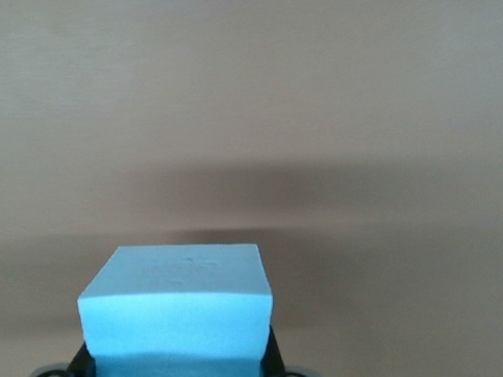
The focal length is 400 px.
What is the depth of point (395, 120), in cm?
25.2
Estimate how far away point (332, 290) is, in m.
0.272
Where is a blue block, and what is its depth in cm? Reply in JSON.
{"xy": [176, 316], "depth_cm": 12.7}
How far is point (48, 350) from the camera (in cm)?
27.1
